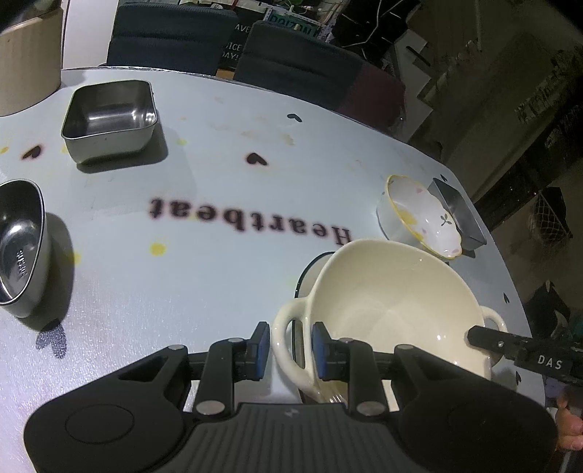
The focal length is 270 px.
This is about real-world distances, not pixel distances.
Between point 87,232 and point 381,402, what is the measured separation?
239 mm

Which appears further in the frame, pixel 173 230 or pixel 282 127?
pixel 282 127

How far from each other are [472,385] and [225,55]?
2068 mm

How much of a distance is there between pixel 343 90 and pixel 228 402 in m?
0.967

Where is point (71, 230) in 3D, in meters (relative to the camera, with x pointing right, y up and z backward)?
(-0.188, 0.030, -0.175)

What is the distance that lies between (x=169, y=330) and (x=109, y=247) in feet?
0.283

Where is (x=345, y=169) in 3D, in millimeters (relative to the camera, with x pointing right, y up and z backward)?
(82, 146, -388)

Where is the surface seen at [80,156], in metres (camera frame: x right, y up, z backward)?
(-0.206, 0.107, -0.190)

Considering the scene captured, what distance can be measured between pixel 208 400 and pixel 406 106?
2.450m

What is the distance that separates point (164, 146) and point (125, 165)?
55 mm

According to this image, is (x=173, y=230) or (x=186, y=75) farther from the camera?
(x=186, y=75)

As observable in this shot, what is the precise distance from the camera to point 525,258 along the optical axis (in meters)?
1.589

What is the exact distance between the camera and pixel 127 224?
203 millimetres

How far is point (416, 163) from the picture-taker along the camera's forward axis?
1.805 feet

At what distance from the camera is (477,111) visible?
1.992 meters

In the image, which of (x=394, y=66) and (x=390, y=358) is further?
(x=394, y=66)

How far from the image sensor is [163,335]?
17.3cm

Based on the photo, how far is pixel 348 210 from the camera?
0.334 metres

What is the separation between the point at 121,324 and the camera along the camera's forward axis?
16.3 cm

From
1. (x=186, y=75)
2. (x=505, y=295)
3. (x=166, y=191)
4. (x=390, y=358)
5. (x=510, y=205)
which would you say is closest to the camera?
(x=390, y=358)

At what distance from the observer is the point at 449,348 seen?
0.189m

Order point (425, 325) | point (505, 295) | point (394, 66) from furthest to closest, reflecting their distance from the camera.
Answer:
point (394, 66)
point (505, 295)
point (425, 325)

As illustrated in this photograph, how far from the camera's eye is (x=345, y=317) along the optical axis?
0.196m
